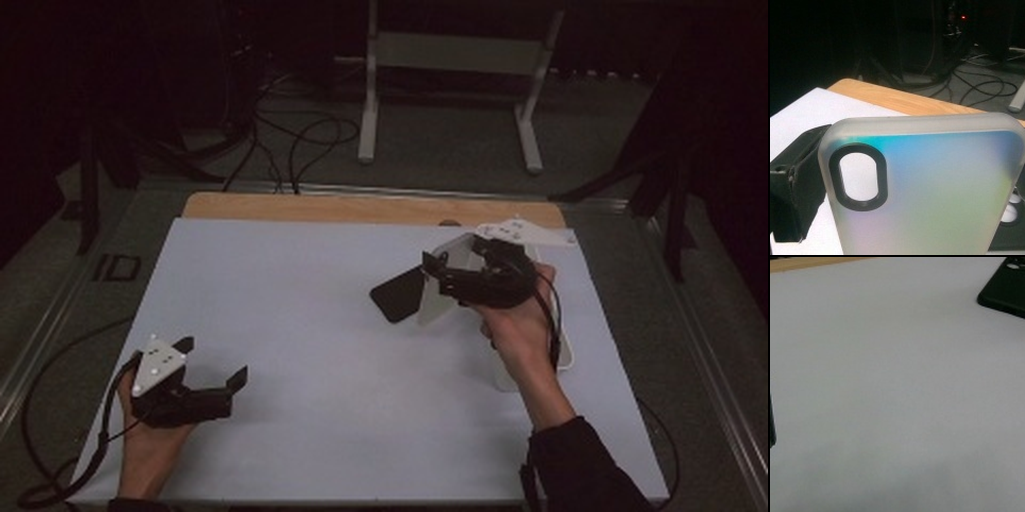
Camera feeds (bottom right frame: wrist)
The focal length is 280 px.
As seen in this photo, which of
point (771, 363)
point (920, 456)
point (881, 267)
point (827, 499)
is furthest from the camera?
point (881, 267)

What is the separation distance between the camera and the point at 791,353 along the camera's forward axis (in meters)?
0.239

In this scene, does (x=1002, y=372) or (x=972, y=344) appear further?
(x=972, y=344)

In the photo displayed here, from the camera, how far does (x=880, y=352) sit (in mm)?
251

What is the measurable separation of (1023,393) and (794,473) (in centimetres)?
18.1

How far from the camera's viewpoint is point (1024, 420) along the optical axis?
210 mm

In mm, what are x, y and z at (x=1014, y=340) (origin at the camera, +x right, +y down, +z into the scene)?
(114, -43, 282)

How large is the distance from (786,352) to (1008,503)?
0.662 ft

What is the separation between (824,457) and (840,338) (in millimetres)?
126

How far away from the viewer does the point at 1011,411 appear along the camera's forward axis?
216 millimetres

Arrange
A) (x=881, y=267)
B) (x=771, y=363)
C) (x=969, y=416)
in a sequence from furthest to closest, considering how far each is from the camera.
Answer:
(x=881, y=267)
(x=771, y=363)
(x=969, y=416)

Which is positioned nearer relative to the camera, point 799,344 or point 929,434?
point 929,434

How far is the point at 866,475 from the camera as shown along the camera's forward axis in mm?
168

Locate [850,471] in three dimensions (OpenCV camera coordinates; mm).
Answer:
(-29, 52, 169)

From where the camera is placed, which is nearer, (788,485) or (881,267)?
(788,485)

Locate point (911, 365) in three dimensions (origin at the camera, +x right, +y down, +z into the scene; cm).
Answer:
(1.1, -1.6, 24.2)

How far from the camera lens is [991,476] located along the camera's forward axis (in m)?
0.176

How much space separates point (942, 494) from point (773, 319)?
22.4 centimetres

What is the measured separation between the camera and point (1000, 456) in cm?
18.7

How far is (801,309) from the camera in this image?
29.2cm

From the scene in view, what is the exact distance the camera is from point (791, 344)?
248 millimetres

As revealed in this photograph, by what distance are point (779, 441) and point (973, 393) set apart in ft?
0.482

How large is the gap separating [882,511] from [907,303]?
0.231 m
